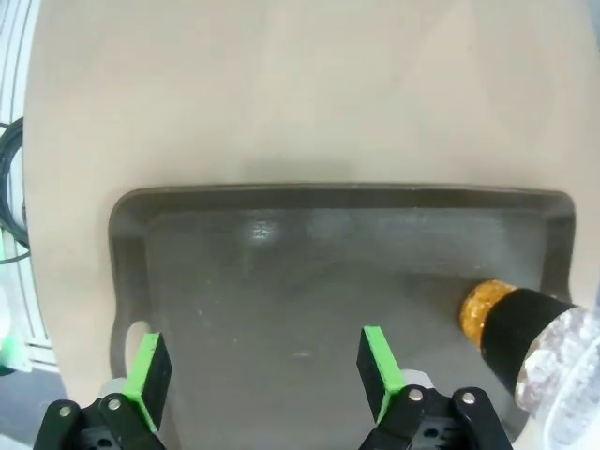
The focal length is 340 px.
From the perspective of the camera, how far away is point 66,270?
23.8 cm

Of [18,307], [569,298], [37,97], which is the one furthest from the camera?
[18,307]

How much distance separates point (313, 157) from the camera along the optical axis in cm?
23.9

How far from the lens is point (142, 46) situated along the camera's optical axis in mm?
213

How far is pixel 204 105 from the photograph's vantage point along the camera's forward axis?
226mm

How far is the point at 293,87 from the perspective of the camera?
0.229m

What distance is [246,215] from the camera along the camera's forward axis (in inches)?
9.38

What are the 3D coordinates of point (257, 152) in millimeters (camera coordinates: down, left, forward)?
(-57, 31, 235)

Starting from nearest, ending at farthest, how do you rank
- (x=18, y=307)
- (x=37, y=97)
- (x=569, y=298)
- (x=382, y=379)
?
(x=382, y=379)
(x=37, y=97)
(x=569, y=298)
(x=18, y=307)

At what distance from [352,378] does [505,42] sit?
1.079 ft

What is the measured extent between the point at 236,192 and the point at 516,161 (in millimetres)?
235

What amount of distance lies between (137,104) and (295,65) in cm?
12.2

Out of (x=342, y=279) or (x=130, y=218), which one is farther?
(x=342, y=279)

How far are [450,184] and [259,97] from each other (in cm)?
16.1

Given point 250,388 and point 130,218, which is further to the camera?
point 250,388

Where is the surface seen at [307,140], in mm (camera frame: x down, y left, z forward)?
(-66, -5, 236)

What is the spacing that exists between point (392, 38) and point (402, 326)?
23.0cm

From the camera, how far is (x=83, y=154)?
0.224 meters

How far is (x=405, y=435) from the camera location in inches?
2.97

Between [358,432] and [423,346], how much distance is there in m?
0.106

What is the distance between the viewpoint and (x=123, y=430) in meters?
0.066

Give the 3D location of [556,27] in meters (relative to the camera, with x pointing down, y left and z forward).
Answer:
(-0.213, -0.265, 0.228)
